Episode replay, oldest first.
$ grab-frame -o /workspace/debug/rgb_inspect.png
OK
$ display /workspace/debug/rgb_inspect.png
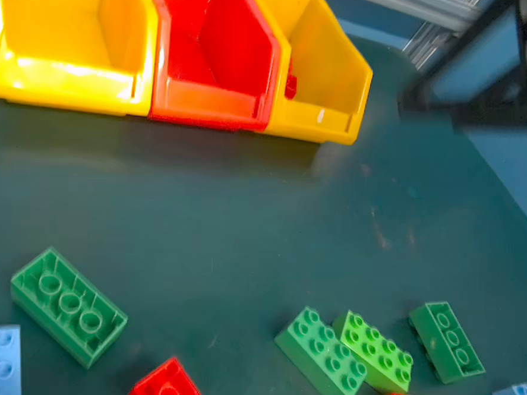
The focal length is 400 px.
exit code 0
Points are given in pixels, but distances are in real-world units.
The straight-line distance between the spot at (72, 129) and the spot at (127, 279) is 0.134m.
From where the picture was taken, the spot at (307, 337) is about 0.294m away.
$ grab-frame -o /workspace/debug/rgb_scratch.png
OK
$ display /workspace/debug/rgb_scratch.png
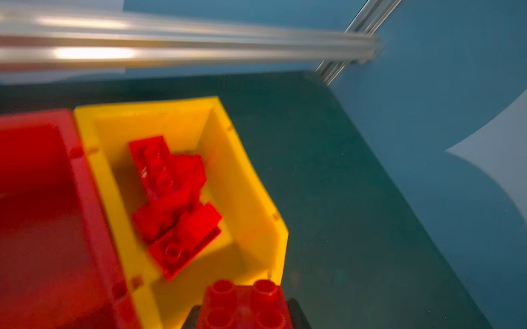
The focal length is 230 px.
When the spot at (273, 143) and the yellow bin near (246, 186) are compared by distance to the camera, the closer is the yellow bin near (246, 186).
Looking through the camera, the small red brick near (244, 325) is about 0.069m away.
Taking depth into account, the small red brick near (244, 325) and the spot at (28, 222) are 0.201m apart.
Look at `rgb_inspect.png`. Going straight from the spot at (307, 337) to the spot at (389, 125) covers 0.400m.
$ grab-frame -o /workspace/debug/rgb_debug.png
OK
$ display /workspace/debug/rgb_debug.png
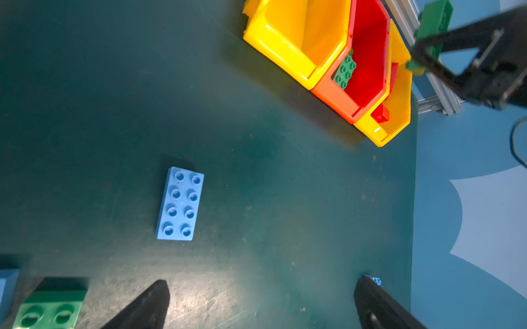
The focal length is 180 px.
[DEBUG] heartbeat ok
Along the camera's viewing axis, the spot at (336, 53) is 0.234m out.
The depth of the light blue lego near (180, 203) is 0.178m.
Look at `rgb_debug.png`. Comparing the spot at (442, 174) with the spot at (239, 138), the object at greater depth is the spot at (442, 174).
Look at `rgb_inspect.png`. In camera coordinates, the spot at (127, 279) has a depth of 0.261m.
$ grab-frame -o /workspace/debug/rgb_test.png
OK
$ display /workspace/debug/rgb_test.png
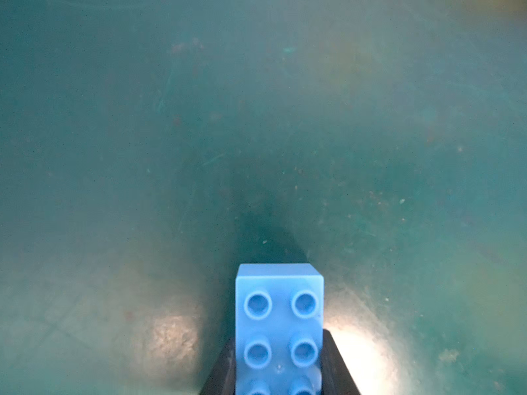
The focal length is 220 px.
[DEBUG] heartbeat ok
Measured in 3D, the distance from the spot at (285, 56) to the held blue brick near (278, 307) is 0.096m.
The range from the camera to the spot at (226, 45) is 0.098m.
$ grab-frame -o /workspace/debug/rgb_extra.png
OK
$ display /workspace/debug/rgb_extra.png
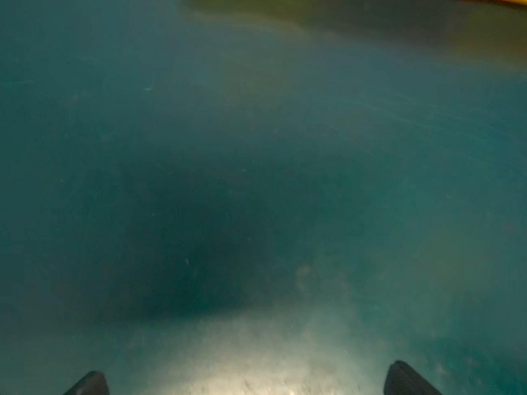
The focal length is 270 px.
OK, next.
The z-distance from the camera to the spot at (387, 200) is 0.206m.
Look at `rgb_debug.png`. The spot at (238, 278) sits 0.234m from the camera.
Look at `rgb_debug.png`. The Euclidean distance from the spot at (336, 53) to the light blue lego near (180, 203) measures 0.252m.
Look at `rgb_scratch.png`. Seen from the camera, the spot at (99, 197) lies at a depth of 0.130m.
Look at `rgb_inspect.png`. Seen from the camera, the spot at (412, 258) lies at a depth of 0.460m.
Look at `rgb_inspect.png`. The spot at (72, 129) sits 0.316m from the camera.
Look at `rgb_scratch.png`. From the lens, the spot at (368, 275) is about 0.311m away.
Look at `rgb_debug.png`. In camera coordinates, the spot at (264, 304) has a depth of 0.256m.
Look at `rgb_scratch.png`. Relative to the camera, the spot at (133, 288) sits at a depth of 0.114m.
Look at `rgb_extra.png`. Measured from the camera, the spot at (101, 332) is 0.146m away.
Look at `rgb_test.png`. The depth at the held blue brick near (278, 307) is 0.078m.
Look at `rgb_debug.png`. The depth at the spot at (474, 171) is 0.538m.
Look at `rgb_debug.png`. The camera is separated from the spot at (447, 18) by 0.195m.
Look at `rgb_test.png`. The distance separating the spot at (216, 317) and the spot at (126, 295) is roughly 0.040m.
